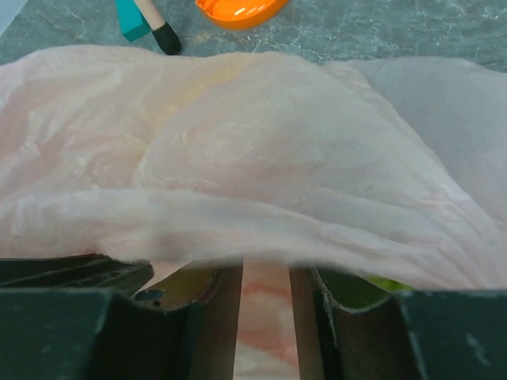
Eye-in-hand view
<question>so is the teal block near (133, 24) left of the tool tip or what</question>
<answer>Yep</answer>
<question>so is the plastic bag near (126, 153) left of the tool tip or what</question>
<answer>Yep</answer>
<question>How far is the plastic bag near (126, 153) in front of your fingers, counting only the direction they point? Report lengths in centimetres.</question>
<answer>3.0 cm</answer>
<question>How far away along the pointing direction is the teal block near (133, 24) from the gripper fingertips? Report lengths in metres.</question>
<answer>0.265 m</answer>
